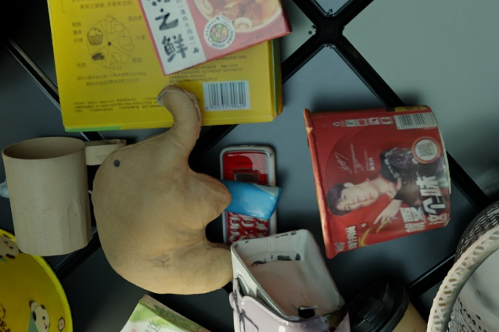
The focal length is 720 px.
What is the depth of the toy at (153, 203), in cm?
68.0
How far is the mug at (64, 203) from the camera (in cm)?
73.9
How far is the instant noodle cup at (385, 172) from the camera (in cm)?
63.6
